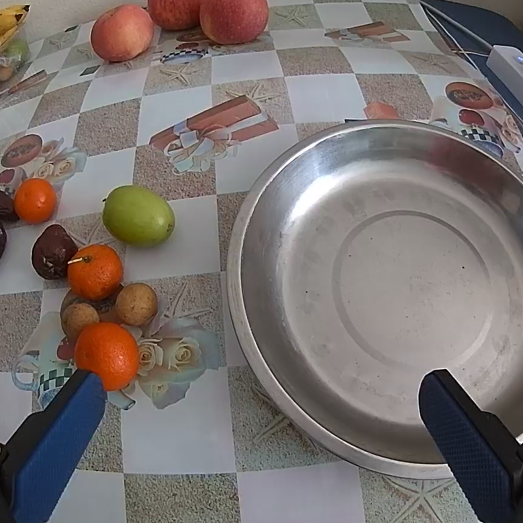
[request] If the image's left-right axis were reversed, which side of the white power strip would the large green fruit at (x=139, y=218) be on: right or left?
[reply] Right
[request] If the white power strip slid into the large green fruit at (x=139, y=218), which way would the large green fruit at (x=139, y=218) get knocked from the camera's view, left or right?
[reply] Left
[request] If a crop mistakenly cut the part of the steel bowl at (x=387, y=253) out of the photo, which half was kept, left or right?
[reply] Left
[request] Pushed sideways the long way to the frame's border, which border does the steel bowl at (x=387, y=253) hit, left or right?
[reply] Left
